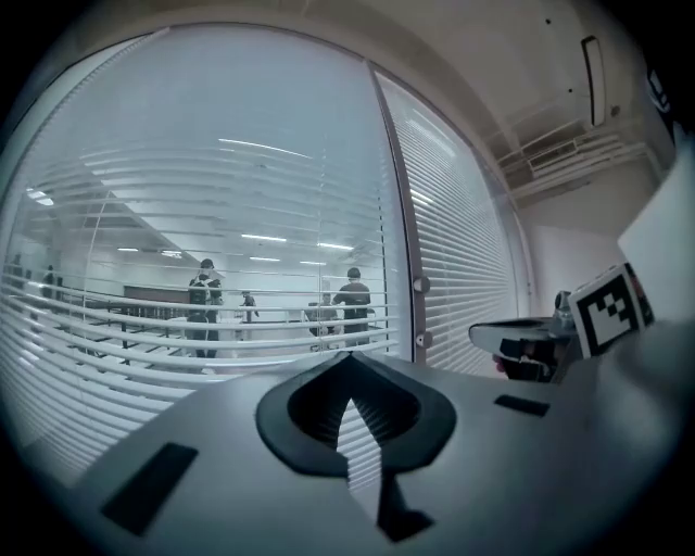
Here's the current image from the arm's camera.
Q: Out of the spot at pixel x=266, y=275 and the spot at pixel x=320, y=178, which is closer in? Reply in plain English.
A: The spot at pixel x=266, y=275, it seems.
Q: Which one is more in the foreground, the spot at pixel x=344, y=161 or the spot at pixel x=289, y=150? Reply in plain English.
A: The spot at pixel x=289, y=150 is closest.
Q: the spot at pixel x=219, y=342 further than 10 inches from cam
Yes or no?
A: No
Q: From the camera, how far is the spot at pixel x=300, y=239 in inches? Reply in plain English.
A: Approximately 8.8 inches.
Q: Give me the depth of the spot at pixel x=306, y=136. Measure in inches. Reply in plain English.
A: Looks like 9.9 inches.
